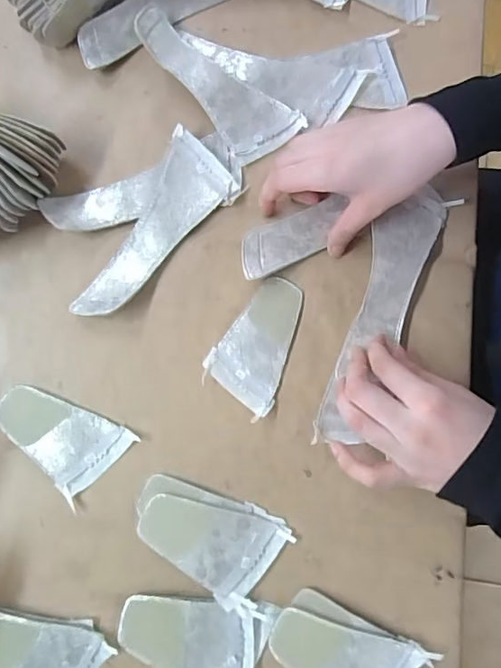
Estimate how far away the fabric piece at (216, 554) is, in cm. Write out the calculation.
Edge pixels: (153, 495), (263, 577)
Actual size: about 9.6 cm
Size in pixels = sqrt((263 - 153)^2 + (577 - 495)^2) = 137 px
Focal length: about 510 px
Distance from the camera = focal length * actual size / size in pixels = 510 * 9.6 / 137 = 35.7 cm
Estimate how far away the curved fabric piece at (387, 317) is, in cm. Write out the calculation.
Edge pixels: (427, 186), (328, 443)
Actual size: about 21.0 cm
Size in pixels = sqrt((427 - 328)^2 + (443 - 186)^2) = 275 px
Distance from the camera = focal length * actual size / size in pixels = 510 * 21.0 / 275 = 38.9 cm
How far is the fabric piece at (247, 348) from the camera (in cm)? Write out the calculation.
Edge pixels: (302, 291), (227, 391)
Actual size: about 9.5 cm
Size in pixels = sqrt((302 - 227)^2 + (391 - 291)^2) = 125 px
Distance from the camera = focal length * actual size / size in pixels = 510 * 9.5 / 125 = 38.8 cm
